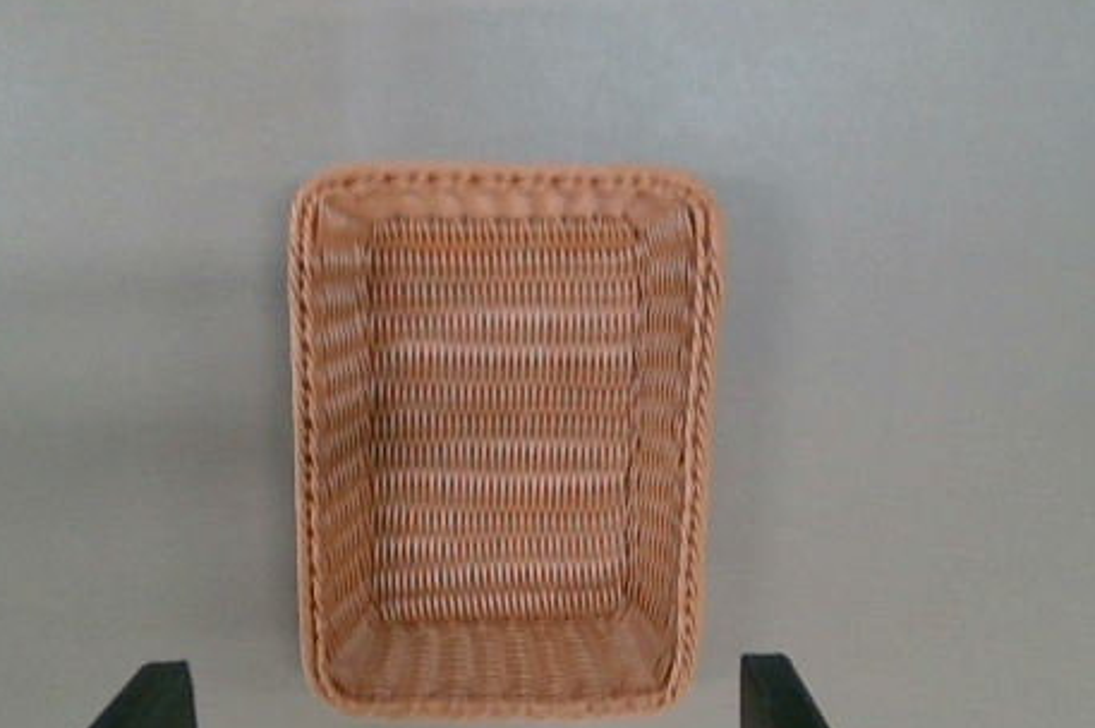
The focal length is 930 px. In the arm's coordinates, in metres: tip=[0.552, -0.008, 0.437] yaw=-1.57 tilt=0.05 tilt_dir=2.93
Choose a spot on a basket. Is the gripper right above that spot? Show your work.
Basket: pixel (506, 322)
Going straight down, the gripper lands at: (513, 320)
Gap right in the picture ≈ -0.004 m
Gap up in the picture ≈ -0.001 m
Picture right, in the arm's axes = (cos(yaw), sin(yaw)) = (cos(-1.57), sin(-1.57)) = (0.001, -1.000)
Picture up, in the arm's axes = (-sin(yaw), cos(yaw)) = (1.000, 0.001)
Move = gap right * picture right + gap up * picture up = -0.004 * (0.001, -1.000) + (-0.001) * (1.000, 0.001) = (-0.001, 0.004) m
Target = tip + move = (0.552, -0.008) + (-0.001, 0.004) = (0.551, -0.004) m
Length of the move = sqrt((-0.001)^2 + 0.004^2) = 0.004 m
Lined up (within 0.02 m)? 0.004 < 0.02, so yes
